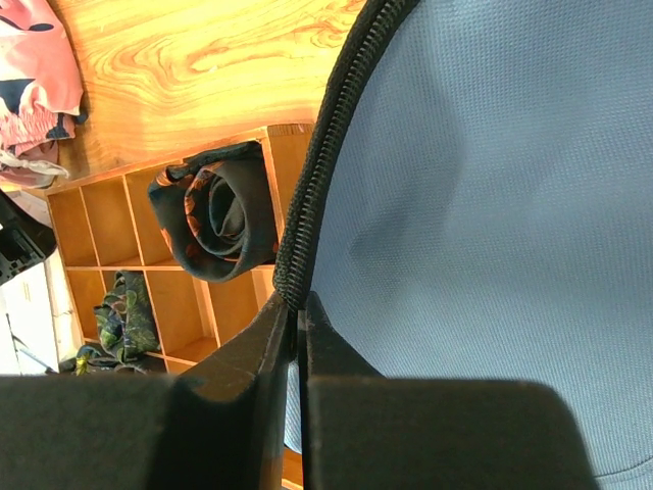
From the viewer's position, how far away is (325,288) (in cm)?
14.8

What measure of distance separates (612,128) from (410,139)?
0.193ft

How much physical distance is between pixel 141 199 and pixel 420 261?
0.297 meters

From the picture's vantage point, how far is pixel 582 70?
0.417 ft

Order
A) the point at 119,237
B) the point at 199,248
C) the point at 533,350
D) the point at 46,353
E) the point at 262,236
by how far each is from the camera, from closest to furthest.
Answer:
the point at 533,350, the point at 262,236, the point at 199,248, the point at 119,237, the point at 46,353

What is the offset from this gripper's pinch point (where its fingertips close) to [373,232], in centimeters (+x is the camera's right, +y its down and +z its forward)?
(2.5, -2.3, -0.6)

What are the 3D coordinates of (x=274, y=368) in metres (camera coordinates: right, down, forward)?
(-0.010, 0.023, 0.081)

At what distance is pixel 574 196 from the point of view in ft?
0.451

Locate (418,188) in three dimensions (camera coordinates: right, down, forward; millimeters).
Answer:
(29, -18, 140)

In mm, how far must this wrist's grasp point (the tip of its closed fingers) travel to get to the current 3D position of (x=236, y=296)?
214

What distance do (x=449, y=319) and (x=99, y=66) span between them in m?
0.439

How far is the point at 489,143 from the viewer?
0.443ft

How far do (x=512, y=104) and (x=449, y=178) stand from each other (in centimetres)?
2.8

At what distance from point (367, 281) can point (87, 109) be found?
1.467 feet

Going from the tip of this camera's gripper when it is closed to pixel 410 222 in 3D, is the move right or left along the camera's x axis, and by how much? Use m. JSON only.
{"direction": "right", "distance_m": 0.037}

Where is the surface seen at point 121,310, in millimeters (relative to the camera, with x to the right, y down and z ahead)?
(-181, 58, 382)

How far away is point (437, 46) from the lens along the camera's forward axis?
0.420 ft

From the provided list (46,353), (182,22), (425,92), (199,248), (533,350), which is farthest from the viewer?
(46,353)

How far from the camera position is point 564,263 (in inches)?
5.71

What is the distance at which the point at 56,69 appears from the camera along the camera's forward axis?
429mm

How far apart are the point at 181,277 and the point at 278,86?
199mm

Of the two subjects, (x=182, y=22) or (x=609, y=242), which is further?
(x=182, y=22)

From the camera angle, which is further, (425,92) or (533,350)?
(533,350)

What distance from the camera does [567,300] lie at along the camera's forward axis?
0.490 ft

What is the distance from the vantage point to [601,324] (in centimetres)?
15.0

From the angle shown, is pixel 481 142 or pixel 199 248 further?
pixel 199 248

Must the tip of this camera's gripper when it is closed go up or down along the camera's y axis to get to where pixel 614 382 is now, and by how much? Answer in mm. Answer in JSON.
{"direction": "down", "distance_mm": 30}
